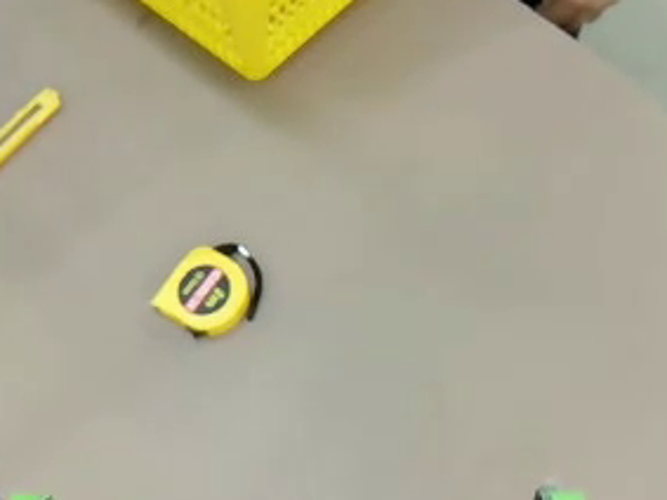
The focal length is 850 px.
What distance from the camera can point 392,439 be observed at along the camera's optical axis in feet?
1.92

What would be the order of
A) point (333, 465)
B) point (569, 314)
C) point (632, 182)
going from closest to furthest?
point (333, 465)
point (569, 314)
point (632, 182)

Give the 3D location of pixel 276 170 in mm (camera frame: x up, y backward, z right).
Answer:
(62, -669, -44)

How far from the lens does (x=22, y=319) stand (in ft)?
2.04

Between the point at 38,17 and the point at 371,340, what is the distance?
0.43 metres

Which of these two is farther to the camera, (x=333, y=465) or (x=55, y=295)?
(x=55, y=295)

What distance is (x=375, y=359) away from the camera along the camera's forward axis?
1.997ft

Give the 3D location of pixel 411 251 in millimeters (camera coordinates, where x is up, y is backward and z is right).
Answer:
(-1, -641, 58)

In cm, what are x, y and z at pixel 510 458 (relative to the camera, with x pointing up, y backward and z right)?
(-14.5, -58.0, 12.4)

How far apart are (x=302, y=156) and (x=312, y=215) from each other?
0.05 metres

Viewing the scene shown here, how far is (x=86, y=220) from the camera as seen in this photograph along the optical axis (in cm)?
65.5

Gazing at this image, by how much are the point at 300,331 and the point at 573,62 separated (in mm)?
329

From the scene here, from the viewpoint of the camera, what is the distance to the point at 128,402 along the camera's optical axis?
1.962 feet

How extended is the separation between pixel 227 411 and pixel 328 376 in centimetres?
7.6

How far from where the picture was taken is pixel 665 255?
2.091ft

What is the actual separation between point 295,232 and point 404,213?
0.275ft

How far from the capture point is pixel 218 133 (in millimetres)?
684

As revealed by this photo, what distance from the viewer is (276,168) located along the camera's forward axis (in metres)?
0.67

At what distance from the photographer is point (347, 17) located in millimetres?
727

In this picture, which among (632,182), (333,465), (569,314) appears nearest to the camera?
(333,465)

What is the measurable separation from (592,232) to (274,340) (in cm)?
25.7

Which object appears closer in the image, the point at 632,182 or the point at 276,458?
the point at 276,458

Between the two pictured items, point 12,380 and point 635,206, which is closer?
point 12,380
